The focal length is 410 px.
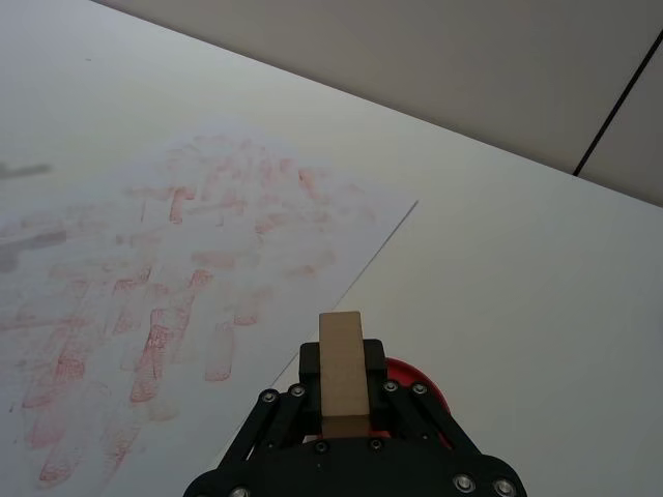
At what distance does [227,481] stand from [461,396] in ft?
0.505

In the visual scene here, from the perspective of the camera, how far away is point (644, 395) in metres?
0.231

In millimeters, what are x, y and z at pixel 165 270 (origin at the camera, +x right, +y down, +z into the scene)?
(-101, 13, 249)

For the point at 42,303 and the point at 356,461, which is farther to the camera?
the point at 42,303

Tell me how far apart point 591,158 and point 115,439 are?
428 mm

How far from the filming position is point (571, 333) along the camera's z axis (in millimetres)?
257

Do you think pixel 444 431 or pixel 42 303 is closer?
pixel 444 431

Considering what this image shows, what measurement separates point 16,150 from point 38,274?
143mm

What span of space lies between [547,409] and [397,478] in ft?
0.523

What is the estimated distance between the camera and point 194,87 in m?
0.426

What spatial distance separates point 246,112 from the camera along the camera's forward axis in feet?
1.319

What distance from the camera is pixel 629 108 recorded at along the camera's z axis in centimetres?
34.1

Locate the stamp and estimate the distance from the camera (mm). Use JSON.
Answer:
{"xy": [342, 371], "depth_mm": 154}

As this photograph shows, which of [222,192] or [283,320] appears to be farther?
[222,192]

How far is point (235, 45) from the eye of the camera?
0.509m

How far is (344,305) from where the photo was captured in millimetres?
251

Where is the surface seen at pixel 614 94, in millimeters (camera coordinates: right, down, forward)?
(240, -130, 340)

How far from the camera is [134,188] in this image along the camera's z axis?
30.0 cm
